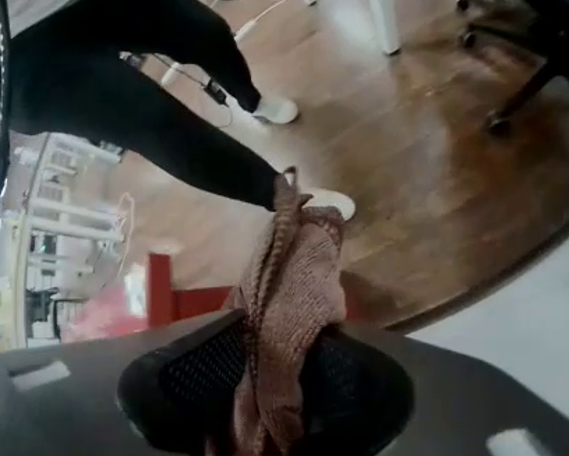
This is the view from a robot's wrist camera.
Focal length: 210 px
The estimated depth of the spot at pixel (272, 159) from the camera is 96.6 centimeters.
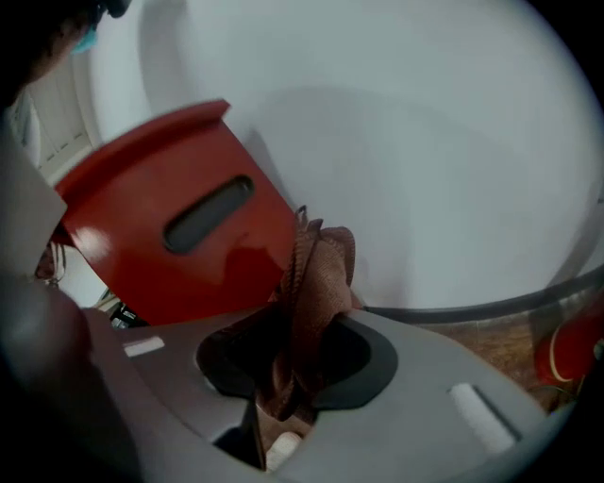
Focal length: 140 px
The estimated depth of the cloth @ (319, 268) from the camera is 9.7 centimeters.
